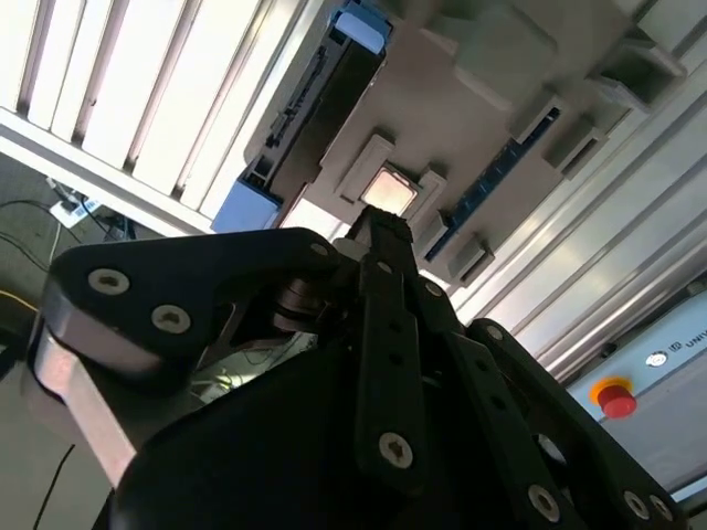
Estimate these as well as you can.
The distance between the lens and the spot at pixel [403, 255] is 0.136 m.
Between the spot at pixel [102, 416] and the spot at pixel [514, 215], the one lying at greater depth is the spot at pixel [514, 215].
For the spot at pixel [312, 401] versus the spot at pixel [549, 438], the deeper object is the spot at pixel [549, 438].
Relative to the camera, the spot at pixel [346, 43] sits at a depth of 0.149 m.
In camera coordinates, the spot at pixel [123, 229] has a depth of 1.260 m.
